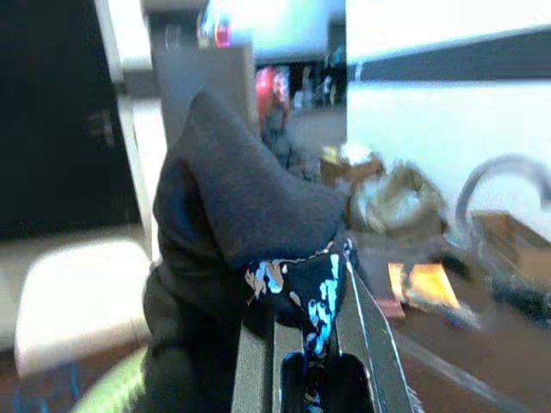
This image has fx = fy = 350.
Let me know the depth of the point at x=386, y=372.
The camera sees the point at x=386, y=372 at a depth of 6.3 centimetres.
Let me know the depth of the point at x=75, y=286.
The camera sees the point at x=75, y=286 at a depth of 82.2 centimetres.
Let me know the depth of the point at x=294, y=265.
The camera sees the point at x=294, y=265 at a depth of 7.6 centimetres.
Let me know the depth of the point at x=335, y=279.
The camera sees the point at x=335, y=279 at a depth of 7.7 centimetres.
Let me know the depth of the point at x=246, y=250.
The camera sees the point at x=246, y=250 at a depth of 7.8 centimetres.
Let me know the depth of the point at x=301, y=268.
The camera sees the point at x=301, y=268 at a depth of 7.6 centimetres.
